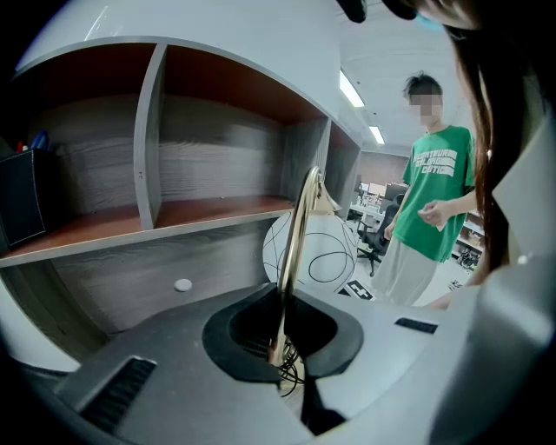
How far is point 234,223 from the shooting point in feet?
0.559

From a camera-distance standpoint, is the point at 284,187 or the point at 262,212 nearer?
the point at 262,212

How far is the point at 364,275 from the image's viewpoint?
1520 mm

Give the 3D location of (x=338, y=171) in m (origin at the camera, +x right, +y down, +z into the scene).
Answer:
(0.233, -0.191, 0.467)

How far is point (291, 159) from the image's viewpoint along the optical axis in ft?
1.068

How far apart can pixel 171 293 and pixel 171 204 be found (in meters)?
0.246

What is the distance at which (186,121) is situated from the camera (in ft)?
0.576

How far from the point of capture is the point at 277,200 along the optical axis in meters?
0.298

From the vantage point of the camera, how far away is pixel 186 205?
0.192m

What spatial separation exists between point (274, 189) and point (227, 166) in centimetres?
14.4

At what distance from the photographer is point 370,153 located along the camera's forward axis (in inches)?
149.15

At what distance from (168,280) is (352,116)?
4091 millimetres

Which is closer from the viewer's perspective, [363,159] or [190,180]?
[190,180]

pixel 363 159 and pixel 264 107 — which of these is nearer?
pixel 264 107

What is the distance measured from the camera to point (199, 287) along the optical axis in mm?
311

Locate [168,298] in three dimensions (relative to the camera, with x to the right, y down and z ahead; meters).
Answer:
(-0.290, 0.207, 0.256)

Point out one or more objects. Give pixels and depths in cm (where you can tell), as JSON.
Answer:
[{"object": "brass stem", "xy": [291, 260]}, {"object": "white round cap", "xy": [182, 284], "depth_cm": 27.7}, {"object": "green shirt", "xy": [438, 191]}, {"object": "globe shade", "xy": [323, 253]}]

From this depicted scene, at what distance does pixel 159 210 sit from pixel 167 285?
221mm
